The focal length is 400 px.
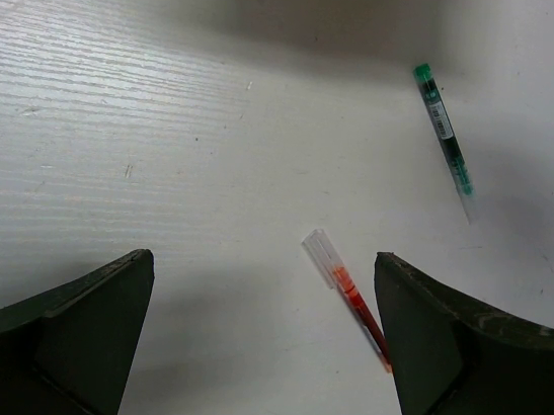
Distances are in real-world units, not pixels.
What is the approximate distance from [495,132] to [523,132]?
0.042m

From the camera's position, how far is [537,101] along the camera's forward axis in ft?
1.217

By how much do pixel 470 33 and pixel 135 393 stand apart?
348 millimetres

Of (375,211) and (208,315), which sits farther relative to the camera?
(375,211)

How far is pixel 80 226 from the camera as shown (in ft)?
0.628

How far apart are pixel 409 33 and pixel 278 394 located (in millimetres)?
265

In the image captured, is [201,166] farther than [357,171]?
No

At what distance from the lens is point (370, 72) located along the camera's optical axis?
0.270 metres

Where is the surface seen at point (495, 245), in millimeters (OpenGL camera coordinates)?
(200, -35, -361)

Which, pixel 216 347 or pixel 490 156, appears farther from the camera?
pixel 490 156

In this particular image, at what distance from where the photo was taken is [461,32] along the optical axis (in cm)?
31.0

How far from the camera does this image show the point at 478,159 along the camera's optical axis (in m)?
0.337

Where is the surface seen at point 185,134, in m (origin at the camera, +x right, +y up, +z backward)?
(-0.048, 0.039, -0.212)

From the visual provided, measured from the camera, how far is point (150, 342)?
21.4cm

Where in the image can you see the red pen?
(360, 313)

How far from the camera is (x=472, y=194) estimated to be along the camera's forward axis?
33.7cm

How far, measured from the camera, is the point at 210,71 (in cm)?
21.6

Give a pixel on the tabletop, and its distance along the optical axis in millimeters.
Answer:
(111, 90), 193 millimeters

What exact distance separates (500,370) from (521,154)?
1.197 feet

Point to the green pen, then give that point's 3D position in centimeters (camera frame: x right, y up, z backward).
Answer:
(444, 131), at (12.8, 5.8, -30.4)
